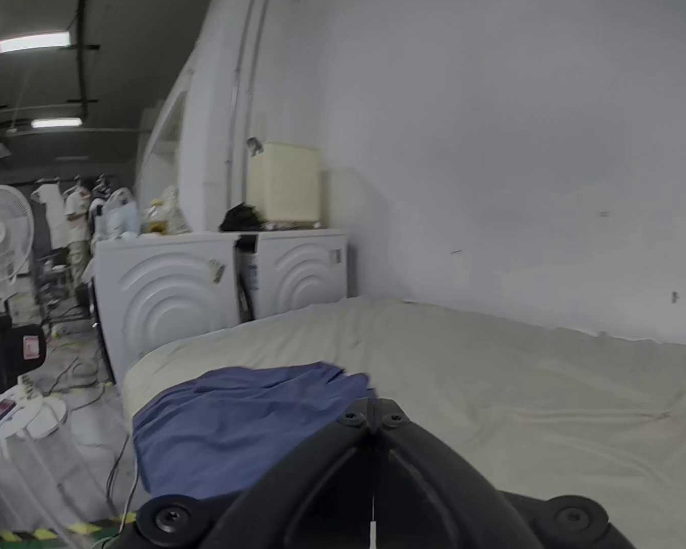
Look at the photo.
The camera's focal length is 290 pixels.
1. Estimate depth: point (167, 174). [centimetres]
around 426.2 centimetres
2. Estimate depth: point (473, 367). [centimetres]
around 64.2 centimetres
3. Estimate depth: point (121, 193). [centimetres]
around 105.6 centimetres
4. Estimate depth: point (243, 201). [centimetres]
around 202.0 centimetres
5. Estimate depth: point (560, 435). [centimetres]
around 35.1 centimetres
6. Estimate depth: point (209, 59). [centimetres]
around 181.0 centimetres
